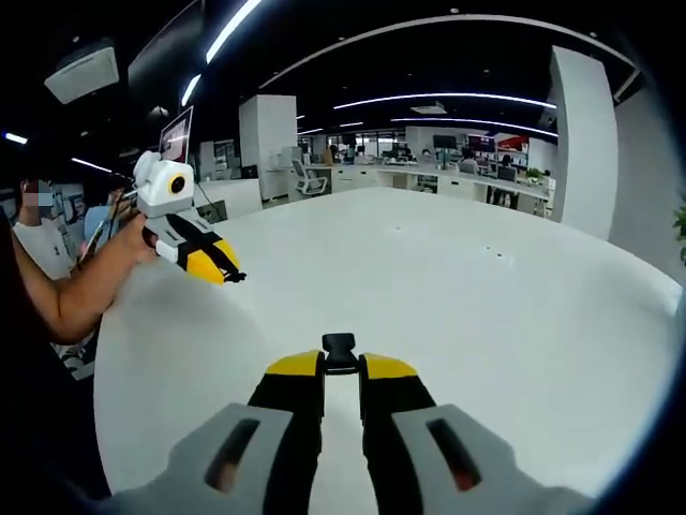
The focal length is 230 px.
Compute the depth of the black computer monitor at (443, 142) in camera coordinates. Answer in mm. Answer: 4135 mm
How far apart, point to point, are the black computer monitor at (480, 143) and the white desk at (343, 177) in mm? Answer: 3206 mm
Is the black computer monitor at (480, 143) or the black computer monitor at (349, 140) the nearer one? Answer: The black computer monitor at (480, 143)
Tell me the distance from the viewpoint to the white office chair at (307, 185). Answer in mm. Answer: 3291 mm
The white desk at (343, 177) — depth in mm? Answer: 2988 mm
